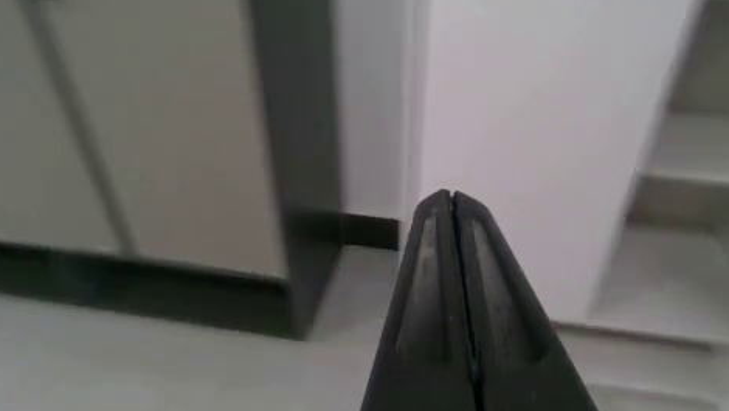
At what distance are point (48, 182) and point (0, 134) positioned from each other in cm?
6.9

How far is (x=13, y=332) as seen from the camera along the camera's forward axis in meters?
0.763

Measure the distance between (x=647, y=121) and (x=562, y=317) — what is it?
0.260m

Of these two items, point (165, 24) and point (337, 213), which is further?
point (337, 213)

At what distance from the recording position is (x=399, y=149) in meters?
0.793

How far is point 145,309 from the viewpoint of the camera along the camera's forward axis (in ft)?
2.518

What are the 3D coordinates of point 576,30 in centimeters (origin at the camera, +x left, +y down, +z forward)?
(-17.2, -14.2, 40.2)

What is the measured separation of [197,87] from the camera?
524 mm

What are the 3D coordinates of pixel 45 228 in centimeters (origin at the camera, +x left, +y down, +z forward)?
(41.1, 3.1, 69.4)

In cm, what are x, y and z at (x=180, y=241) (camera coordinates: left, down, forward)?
(22.8, 4.5, 65.6)

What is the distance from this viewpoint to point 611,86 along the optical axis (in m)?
0.419

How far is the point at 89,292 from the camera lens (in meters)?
0.777

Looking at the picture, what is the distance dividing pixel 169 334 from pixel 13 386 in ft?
0.639

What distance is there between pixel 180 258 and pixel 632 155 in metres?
0.545

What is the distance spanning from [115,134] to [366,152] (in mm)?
352

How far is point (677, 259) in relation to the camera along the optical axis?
0.655 meters

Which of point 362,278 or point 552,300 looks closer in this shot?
point 552,300

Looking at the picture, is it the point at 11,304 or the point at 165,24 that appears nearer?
the point at 165,24

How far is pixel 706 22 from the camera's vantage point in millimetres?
579

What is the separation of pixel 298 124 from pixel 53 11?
25.3 cm

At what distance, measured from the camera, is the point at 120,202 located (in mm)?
640
